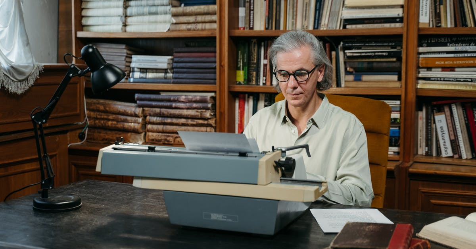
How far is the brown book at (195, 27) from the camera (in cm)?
283.4
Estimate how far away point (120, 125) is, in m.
3.018
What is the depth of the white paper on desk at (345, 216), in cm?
134.6
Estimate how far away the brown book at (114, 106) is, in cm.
302.7
